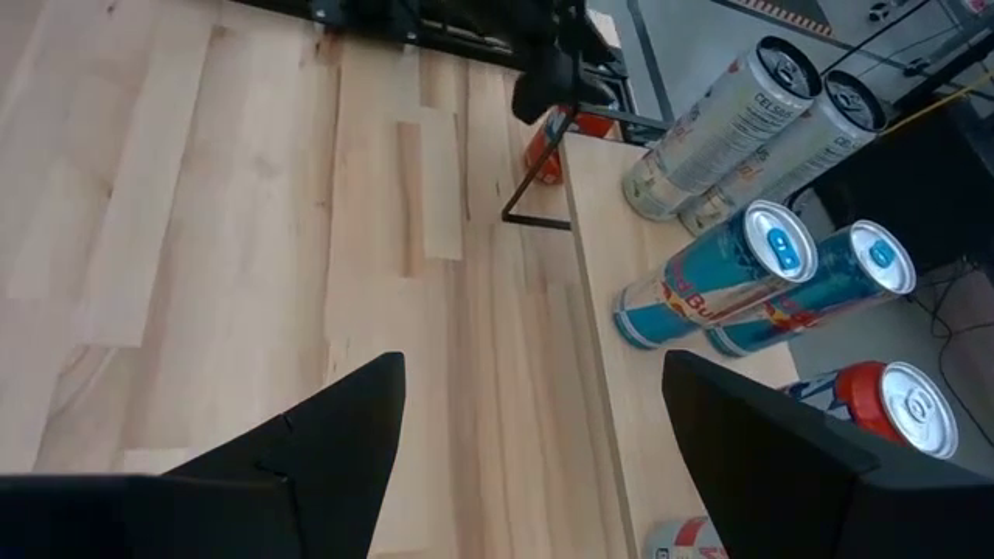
Question: Which side of the photo, top or bottom, should a crop start from so that the red can seen at (878, 395) disappears before the silver can seen at (844, 121)?
Answer: bottom

Question: If the silver can seen at (844, 121) were slid right in the camera's view with the gripper held still, would the two get closer?
Answer: no

Question: Would the right arm have the shorter reach to the silver can seen at (844, 121), if arms stood at the photo's left and right edges?
Answer: yes

